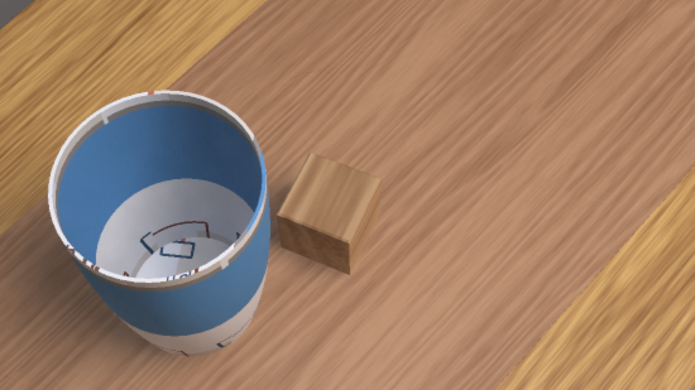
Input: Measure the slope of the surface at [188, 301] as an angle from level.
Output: 88 deg.
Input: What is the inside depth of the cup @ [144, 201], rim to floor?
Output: 9.5 cm.
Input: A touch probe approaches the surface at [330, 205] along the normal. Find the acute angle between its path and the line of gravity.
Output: 0 deg.
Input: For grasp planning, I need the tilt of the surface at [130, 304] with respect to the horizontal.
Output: 87 deg.
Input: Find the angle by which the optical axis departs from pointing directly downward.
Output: 28 deg.
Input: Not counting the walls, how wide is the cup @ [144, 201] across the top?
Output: 7.2 cm.
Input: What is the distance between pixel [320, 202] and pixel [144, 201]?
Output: 7.0 cm.
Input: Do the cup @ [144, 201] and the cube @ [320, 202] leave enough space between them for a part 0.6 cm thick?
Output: Yes.
